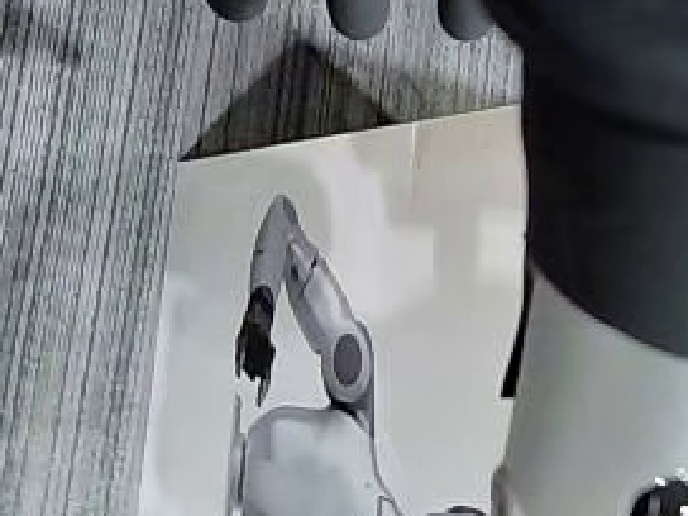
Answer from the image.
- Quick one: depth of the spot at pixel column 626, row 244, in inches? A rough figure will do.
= 2
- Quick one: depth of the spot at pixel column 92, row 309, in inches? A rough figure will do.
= 24
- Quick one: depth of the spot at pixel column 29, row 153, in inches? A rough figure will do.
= 24
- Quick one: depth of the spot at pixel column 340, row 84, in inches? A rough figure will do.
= 29
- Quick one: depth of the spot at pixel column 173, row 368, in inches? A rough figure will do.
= 24
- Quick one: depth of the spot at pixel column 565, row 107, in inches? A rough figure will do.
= 2
